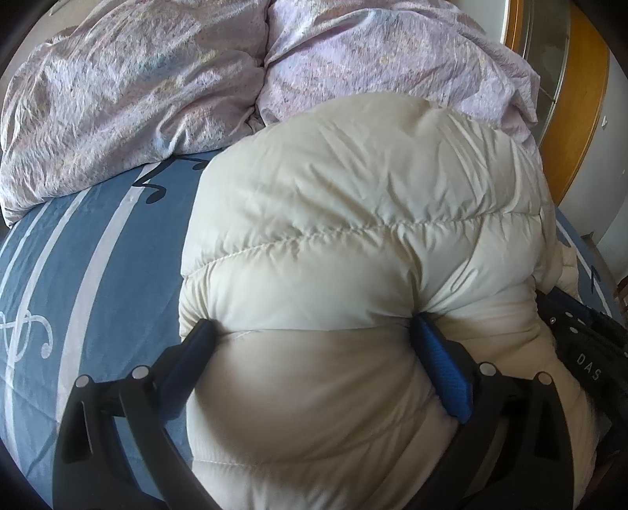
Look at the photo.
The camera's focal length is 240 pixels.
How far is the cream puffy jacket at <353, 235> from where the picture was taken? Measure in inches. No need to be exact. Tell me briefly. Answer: It's roughly 3in from the lens.
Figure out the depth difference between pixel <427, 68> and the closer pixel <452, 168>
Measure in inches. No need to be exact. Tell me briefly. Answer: My estimate is 5in.
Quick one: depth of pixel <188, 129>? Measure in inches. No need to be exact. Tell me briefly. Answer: It's 10in away.
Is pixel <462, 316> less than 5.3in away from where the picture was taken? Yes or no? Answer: yes
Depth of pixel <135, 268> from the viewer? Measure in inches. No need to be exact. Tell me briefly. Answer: Pixel <135, 268> sits about 7in away.
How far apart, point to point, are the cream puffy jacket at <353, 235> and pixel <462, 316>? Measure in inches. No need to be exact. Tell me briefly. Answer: About 3in.
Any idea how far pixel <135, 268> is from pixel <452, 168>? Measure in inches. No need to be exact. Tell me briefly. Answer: Straight line: 9in.
